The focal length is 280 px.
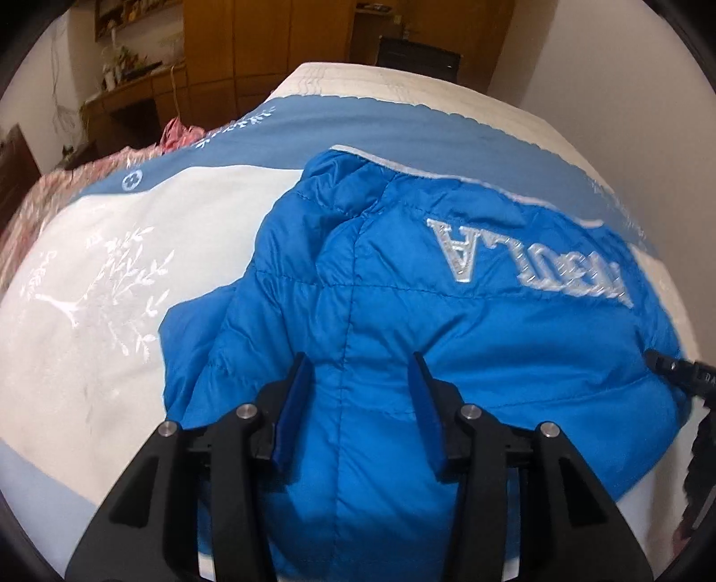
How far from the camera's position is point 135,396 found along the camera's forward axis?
130mm

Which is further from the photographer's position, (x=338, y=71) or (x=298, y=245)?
(x=338, y=71)

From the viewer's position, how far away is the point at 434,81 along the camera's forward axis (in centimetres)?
68.7

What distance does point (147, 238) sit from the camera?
0.197m

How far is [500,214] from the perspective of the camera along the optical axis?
19.5cm

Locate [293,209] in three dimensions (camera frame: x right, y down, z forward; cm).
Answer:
(-4.1, -5.5, 16.8)

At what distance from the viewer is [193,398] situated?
0.100 m

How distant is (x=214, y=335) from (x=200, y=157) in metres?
0.264

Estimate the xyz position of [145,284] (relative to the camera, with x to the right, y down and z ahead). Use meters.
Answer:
(-0.168, -0.009, 0.173)

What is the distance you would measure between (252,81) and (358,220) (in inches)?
74.19

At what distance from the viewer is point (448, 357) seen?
0.430 ft

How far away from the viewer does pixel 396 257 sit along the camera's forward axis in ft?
0.509

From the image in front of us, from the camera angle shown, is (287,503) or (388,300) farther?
(388,300)

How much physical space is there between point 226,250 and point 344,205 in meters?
0.098

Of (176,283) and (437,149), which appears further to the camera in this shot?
(437,149)

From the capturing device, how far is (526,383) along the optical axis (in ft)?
0.420

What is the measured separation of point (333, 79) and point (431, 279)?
641mm

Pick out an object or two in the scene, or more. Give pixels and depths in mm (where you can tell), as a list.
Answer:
- pink patterned quilt (54, 188)
- white wall (604, 67)
- bright blue padded jacket (403, 314): 138 mm
